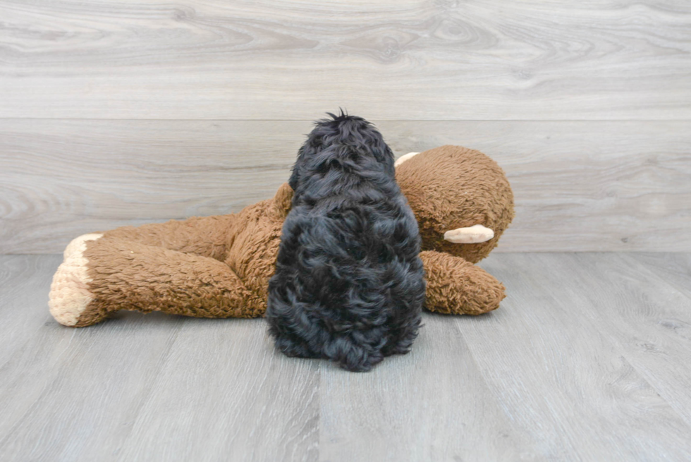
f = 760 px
Estimate how far from the lens the brown teddy bear is. (Unit: centimeters) Format: JSON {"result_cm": 91.4}
From the camera, how far is the point at (243,173) (centimeters)? Format: JSON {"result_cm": 113.2}
Quick sanity check: the point at (249,20) more than 50 cm out from the camera? Format: JSON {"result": true}
Along the viewing direction, how far away is the point at (266,31) (centimeters)? Format: JSON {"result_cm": 108.1}
From this vantage point, how far off is the point at (371,386) (centimeters)? Format: JSON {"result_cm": 76.8}
